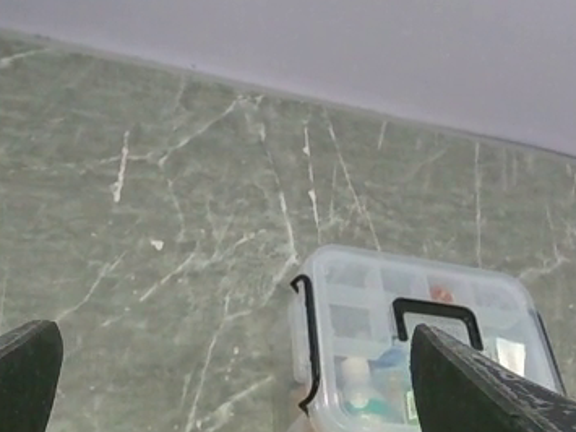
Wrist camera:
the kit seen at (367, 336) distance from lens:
49 cm
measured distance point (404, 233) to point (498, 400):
69 cm
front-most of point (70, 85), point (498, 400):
point (498, 400)
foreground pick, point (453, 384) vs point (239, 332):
point (453, 384)
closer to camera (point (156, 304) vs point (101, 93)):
point (156, 304)
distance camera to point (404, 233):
77 cm
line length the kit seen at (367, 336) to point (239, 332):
16 cm
